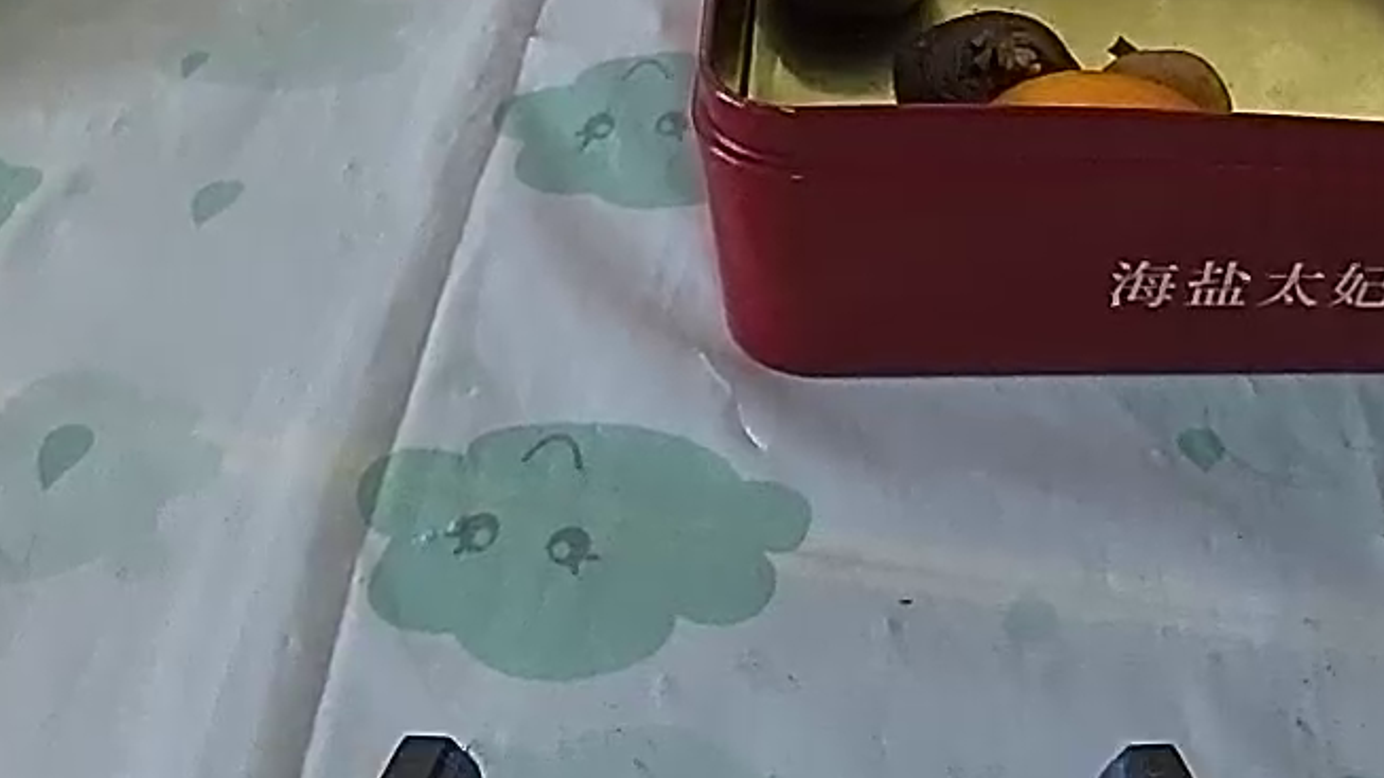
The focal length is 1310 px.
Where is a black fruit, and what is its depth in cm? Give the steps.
Location: (959, 64)
Edges: (895, 88), (1049, 29)
Size in pixels = √((1049 − 895)² + (88 − 29)²) = 165 px
True size ≈ 2.9 cm
Depth = focal length × true size / size in pixels = 1310 × 2.9 / 165 = 23.0 cm
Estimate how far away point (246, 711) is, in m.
0.175
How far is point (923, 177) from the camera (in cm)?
17.4
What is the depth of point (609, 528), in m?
0.191
